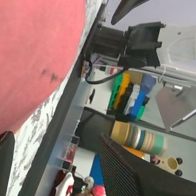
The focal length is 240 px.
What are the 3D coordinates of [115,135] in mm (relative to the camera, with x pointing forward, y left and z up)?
(2909, -196, -443)

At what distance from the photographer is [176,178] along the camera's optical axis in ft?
0.276

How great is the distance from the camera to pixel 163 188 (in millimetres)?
69

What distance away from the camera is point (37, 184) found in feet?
1.229

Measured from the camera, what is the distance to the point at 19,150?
0.717 feet

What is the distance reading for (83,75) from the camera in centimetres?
56.2

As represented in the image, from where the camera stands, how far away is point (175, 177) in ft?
0.282

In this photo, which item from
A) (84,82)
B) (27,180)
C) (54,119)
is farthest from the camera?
(84,82)

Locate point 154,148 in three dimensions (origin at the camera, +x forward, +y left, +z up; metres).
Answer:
(2.999, -0.654, -0.595)

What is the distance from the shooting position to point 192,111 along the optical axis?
92.6 centimetres

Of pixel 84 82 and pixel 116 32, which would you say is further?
pixel 84 82

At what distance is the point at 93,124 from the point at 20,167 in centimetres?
248.5

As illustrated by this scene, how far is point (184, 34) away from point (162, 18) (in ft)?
1.202

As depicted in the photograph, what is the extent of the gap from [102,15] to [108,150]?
505mm

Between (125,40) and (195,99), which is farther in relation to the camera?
(195,99)

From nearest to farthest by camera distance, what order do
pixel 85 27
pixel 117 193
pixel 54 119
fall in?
pixel 117 193 < pixel 54 119 < pixel 85 27

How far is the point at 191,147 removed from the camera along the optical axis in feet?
10.158

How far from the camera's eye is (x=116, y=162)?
0.101 metres

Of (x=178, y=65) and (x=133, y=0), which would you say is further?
(x=178, y=65)

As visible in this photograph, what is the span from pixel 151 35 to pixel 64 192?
477 millimetres

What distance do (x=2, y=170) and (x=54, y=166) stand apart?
1.468 feet

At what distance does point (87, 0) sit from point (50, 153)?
0.257 meters

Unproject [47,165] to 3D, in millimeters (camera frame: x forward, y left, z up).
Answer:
(422, 90, -119)
